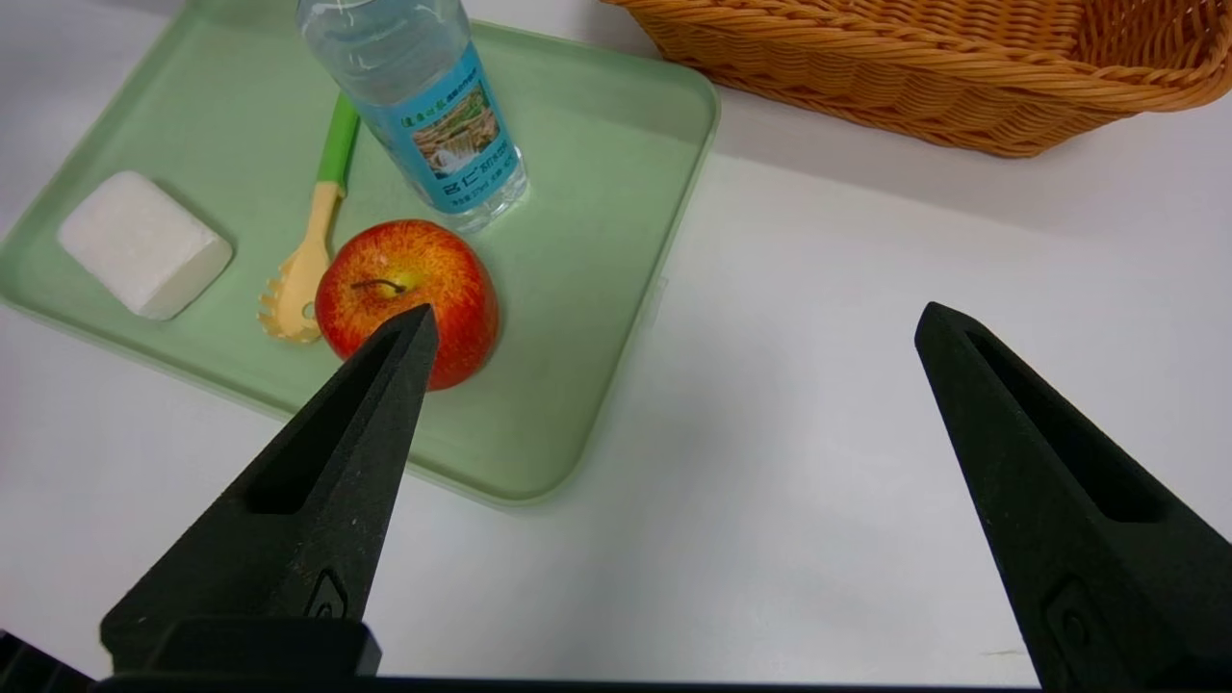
If you read the photo like a line of Hebrew text, does the apple come after or before the middle?
After
If the green tray seen at <212, 123> is the target, which direction of camera turn would worsen the aim, left or right?
Right
To back away from the white soap bar, should the gripper move toward the right or left side of the image?
Right
Facing the camera, which way do I nudge the bottle seen at <391, 46> so it gets nearer the white soap bar, my right or left?
Right
If paint floods the photo upward from the bottom, does the apple stay clear of it longer than the bottle seen at <391, 46>?
No
